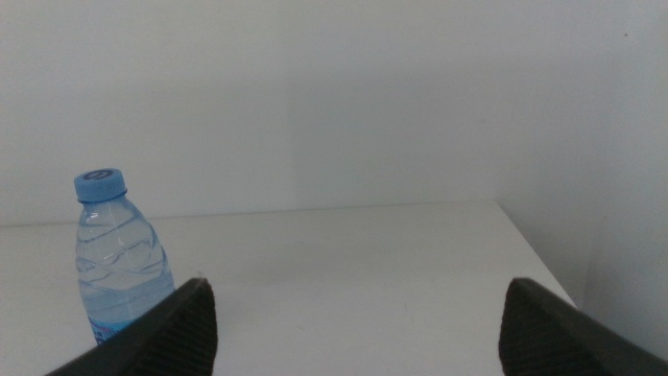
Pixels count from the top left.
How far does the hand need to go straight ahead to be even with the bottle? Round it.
Around 19 cm forward.
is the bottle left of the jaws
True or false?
True
